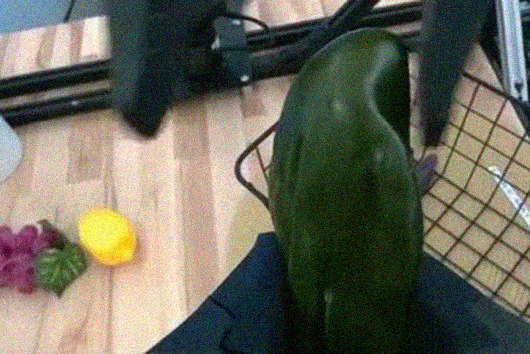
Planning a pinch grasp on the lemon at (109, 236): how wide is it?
58 mm.
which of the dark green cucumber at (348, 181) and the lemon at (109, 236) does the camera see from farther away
The lemon.
